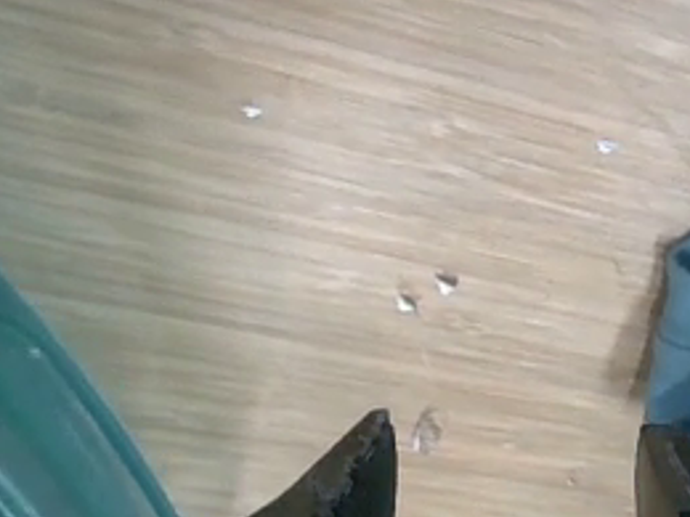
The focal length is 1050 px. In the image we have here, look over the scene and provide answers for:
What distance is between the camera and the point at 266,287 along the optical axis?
0.856ft

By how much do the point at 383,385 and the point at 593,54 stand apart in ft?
0.33

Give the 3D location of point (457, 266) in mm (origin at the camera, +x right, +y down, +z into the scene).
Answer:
(28, 2, 259)

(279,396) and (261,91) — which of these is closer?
(261,91)

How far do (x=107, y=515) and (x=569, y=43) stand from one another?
137mm

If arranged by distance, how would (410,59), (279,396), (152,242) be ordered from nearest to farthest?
(410,59)
(152,242)
(279,396)

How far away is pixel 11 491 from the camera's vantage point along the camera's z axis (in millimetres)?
181

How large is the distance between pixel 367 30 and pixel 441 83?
20mm

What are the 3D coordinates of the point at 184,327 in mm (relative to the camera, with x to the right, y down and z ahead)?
(-38, 17, 266)

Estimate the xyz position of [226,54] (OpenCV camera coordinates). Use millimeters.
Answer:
(-24, -43, 234)

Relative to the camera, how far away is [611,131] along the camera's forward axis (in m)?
0.24

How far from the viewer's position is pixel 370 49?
0.23 meters

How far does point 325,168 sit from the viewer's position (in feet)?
0.81

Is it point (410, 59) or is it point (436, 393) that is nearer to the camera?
point (410, 59)

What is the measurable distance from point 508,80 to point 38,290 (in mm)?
120

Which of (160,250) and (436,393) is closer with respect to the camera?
(160,250)

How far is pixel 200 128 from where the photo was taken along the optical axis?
24.2 cm

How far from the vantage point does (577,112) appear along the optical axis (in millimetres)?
240

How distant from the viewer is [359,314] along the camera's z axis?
26.5 cm

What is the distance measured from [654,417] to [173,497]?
13.1cm

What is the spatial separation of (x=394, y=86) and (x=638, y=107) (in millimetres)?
57

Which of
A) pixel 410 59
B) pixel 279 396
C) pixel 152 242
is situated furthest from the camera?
pixel 279 396

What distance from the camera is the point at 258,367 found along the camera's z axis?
0.27m
